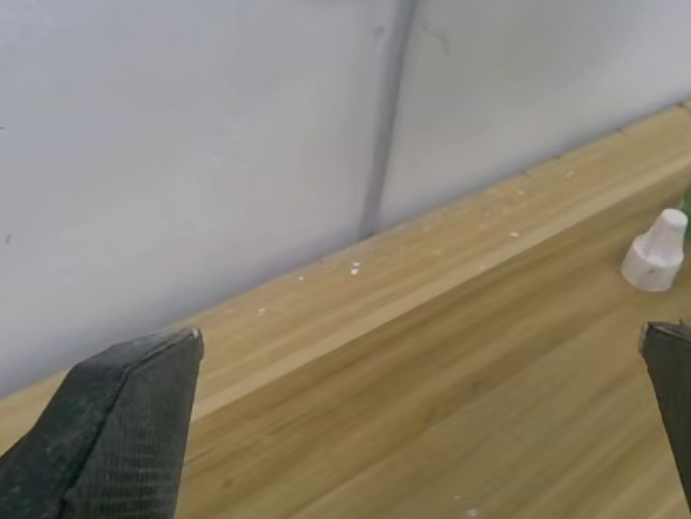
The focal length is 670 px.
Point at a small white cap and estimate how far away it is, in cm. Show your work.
Position in the image: (653, 258)
Endpoints: (639, 288), (678, 210)
Size in the image = √((678 - 639)² + (288 - 210)²) = 87 px
Actual size ≈ 4.4 cm
Depth = focal length · actual size / size in the image = 670 · 4.4 / 87 = 33.9 cm
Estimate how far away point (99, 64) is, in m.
0.223
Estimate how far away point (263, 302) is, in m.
0.322
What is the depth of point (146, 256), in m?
0.287
